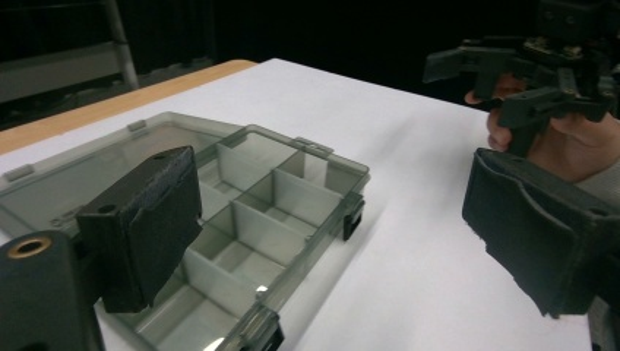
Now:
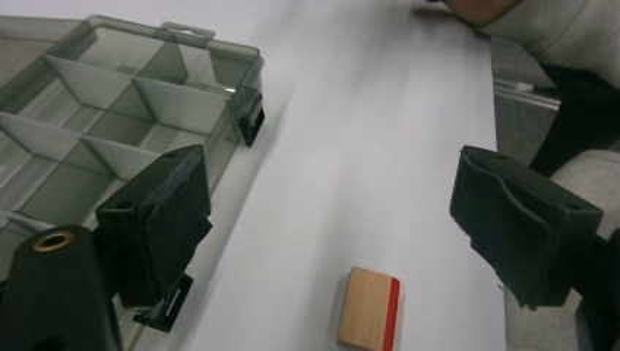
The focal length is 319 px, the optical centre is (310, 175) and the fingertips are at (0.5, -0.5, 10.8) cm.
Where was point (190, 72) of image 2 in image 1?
[306, 175]
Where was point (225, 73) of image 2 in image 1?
[335, 181]
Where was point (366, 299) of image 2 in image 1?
out of view
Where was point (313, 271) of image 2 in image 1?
out of view
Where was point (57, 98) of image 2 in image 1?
[207, 172]
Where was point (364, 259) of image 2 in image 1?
out of view
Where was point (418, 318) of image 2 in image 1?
out of view
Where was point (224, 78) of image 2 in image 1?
[332, 184]
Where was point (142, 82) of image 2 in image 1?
[278, 173]
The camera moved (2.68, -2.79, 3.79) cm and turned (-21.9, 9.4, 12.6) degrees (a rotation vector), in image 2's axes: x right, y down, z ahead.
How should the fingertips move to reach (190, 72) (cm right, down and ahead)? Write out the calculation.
Match in image 1: (306, 175)
Lens distortion: small
With the camera's turn undone = (306, 175) rotated by (21.9, -9.4, -12.6) degrees = (236, 54)
Shift in x = 236 - 190 = 46 px
Pixels from centre = 236 - 310 = -74 px
Depth = (focal length * move right - pixels from centre * move ahead) / shift = (319 * 2.68 - (-74) * 3.79) / 46 = (854.92 - (-280.46)) / 46 = 1135.38 / 46 = 24.7 cm
Right of the camera = (x - centre x) * depth / focal length = (190 - 310) * 24.7 / 319 = -9.3 cm
Down from the camera = (y - centre y) * depth / focal length = (72 - 175) * 24.7 / 319 = -8.0 cm
Offset = (right, down, depth) - fingertips = (-9.3, -8.0, 24.7) - (0.5, -0.5, 10.8) = (-9.8, -7.5, 13.9) cm
If I closed now, would that point be between the fingertips? no
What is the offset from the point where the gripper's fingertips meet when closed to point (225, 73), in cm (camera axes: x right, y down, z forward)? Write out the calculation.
Match in image 1: (335, 181)
Lens distortion: small
With the camera's turn undone = (335, 181) rotated by (21.9, -9.4, -12.6) degrees = (269, 54)
Shift in x = 269 - 225 = 44 px
Pixels from centre = 269 - 310 = -41 px
Depth = (focal length * move right - pixels from centre * move ahead) / shift = (319 * 2.68 - (-41) * 3.79) / 44 = (854.92 - (-155.39)) / 44 = 1010.31 / 44 = 23.0 cm
Right of the camera = (x - centre x) * depth / focal length = (225 - 310) * 23.0 / 319 = -6.1 cm
Down from the camera = (y - centre y) * depth / focal length = (73 - 175) * 23.0 / 319 = -7.4 cm
Offset = (right, down, depth) - fingertips = (-6.1, -7.4, 23.0) - (0.5, -0.5, 10.8) = (-6.6, -6.9, 12.2) cm
If I closed now, would that point be between the fingertips? no
